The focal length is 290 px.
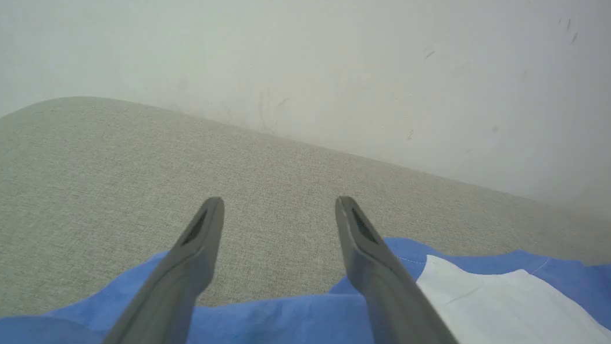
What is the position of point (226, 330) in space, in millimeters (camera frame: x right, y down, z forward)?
(-40, 81, 146)

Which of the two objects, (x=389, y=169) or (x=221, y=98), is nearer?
(x=389, y=169)

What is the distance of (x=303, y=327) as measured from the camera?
15.3cm

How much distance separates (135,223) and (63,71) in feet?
1.646

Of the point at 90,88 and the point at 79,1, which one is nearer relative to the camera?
the point at 79,1

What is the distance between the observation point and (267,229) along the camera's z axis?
0.229 metres

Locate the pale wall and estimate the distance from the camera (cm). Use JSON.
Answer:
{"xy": [327, 48], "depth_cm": 44.0}

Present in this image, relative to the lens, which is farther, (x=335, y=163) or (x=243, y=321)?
(x=335, y=163)

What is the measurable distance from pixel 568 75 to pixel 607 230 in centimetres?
23.9

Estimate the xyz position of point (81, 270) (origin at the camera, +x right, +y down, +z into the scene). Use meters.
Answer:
(-0.139, 0.062, 0.169)

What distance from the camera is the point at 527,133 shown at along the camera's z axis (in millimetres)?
489

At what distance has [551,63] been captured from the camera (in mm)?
420

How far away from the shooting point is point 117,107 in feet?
1.202

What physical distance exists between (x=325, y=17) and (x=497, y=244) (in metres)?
0.355

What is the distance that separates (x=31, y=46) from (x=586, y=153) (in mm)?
1012

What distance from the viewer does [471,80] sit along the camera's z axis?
44.7 centimetres

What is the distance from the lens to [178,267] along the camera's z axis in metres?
0.072

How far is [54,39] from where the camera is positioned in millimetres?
467
